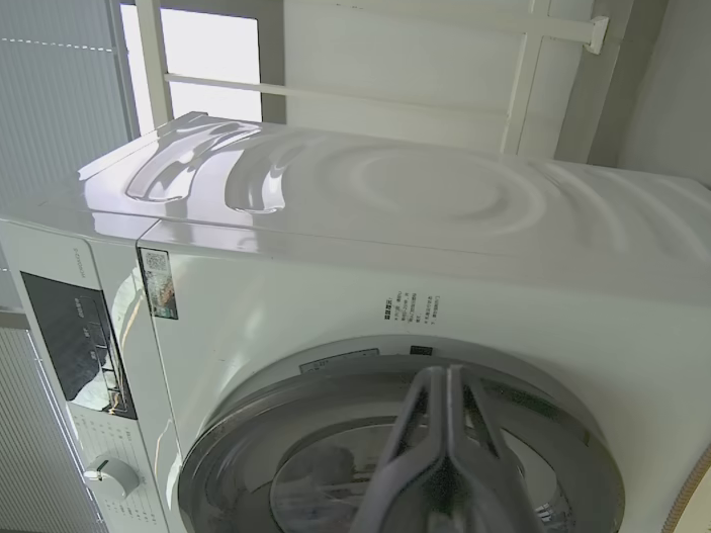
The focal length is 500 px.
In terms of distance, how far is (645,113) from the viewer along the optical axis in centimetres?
95.1

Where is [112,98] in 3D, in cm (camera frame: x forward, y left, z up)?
(125.7, 56.0, 38.9)

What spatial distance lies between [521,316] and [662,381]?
0.159 meters

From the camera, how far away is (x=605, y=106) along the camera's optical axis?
101.2 cm

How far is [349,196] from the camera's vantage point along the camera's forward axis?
0.549 metres

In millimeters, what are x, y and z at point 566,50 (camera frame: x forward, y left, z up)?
(1093, -478, 494)

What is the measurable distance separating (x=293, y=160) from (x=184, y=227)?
21.5 centimetres

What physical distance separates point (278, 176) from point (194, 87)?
0.712 metres

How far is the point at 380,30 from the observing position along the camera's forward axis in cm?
111.7

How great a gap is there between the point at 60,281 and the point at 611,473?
530 mm

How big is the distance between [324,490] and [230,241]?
0.295 meters

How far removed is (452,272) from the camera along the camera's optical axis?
411 millimetres

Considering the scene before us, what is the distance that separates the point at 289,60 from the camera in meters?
1.169

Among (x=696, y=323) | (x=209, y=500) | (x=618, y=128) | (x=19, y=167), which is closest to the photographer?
(x=696, y=323)

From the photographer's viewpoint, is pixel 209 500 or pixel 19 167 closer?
pixel 209 500

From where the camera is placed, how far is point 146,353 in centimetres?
48.4

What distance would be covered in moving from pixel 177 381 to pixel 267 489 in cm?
14.7

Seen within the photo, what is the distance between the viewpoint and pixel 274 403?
433mm

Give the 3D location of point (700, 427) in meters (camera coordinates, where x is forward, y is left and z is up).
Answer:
(0.440, -0.344, -0.161)

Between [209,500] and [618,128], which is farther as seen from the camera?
[618,128]

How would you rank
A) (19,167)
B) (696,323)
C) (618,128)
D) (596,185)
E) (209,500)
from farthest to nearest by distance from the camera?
(19,167) → (618,128) → (596,185) → (209,500) → (696,323)

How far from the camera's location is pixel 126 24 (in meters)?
1.186

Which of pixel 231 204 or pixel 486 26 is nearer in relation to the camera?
pixel 231 204
